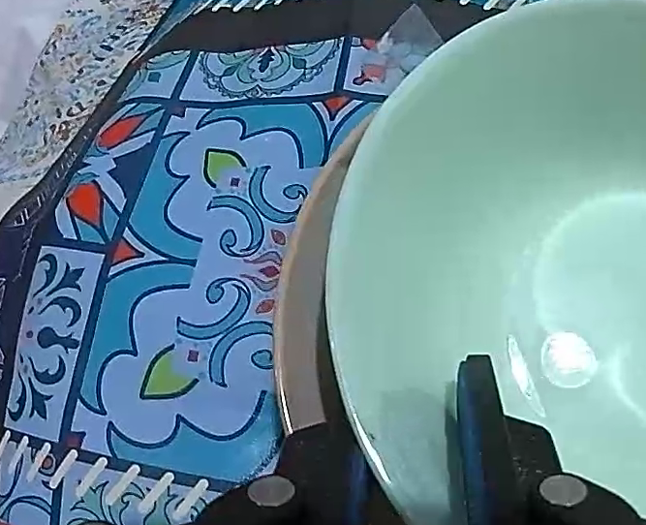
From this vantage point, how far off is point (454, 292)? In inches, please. Its depth is about 4.8 inches.
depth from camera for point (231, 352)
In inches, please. Approximately 6.2 inches.
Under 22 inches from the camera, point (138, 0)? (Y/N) Y.
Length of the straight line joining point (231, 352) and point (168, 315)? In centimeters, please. Best guess: 2.2 centimeters.
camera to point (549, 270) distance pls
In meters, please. Its depth is about 0.133 meters.
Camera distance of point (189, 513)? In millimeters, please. Maybe 139 millimeters.
